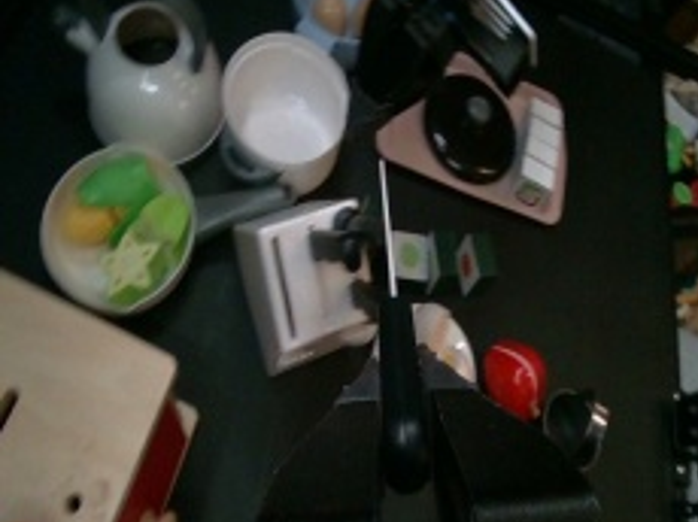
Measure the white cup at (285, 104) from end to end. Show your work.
True span ≈ 11.4 cm
Edge pixels: (253, 163), (317, 49)
Span in pixels = √((317 − 253)² + (163 − 49)²) = 131 px
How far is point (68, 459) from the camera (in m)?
0.254
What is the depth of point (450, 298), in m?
0.461
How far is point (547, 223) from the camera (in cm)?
50.6
